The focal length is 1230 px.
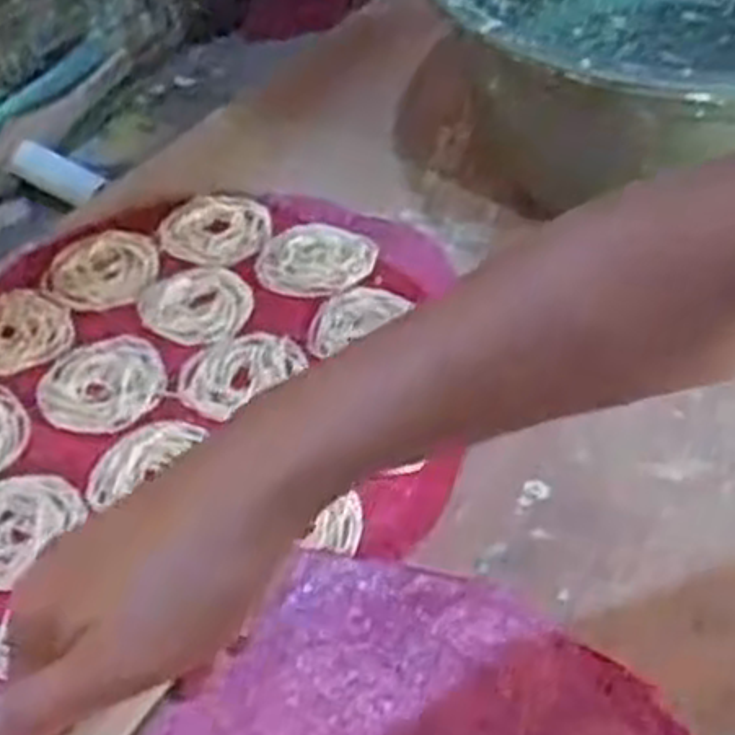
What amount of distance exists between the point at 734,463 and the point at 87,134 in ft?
2.127

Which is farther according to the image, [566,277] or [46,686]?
[566,277]

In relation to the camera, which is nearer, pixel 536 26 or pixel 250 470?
pixel 250 470

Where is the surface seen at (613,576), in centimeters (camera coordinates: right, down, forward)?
(12.6, 10.6, 63.0)

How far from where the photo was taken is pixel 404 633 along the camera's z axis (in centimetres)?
61.2

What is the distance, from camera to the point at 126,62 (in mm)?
1101

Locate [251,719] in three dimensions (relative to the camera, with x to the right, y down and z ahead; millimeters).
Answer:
(-53, 163, 591)

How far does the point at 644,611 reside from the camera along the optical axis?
23.98 inches

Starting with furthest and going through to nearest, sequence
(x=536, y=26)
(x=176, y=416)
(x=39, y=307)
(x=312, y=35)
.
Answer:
1. (x=312, y=35)
2. (x=536, y=26)
3. (x=39, y=307)
4. (x=176, y=416)

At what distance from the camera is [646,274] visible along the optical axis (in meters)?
0.409

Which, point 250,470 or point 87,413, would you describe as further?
point 87,413

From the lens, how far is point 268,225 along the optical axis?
851 mm

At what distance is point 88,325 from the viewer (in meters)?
0.797

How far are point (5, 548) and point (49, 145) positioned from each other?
0.469 meters

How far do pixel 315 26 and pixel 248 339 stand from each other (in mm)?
530

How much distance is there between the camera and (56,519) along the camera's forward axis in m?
0.681

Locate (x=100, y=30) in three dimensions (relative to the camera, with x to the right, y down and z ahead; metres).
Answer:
(-0.236, -0.300, 1.102)

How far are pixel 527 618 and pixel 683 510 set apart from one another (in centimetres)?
11.3

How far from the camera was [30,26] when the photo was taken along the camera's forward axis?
3.397 ft

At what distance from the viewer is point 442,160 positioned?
913 millimetres

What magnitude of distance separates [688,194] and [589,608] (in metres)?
0.267

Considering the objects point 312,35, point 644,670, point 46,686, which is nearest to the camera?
point 46,686

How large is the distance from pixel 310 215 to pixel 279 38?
16.30 inches
